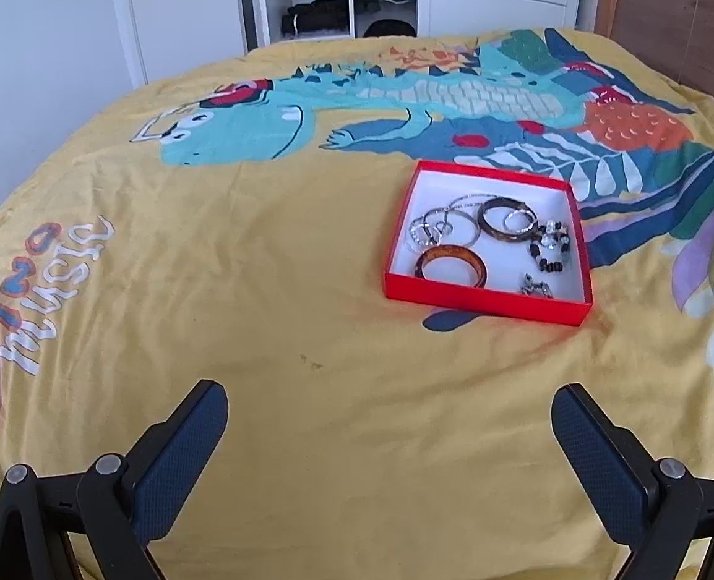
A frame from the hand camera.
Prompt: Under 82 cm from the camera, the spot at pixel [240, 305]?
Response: yes

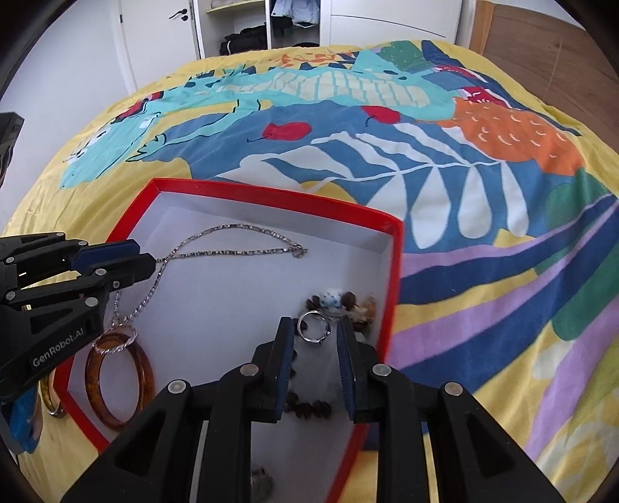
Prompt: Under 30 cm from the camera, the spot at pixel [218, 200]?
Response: yes

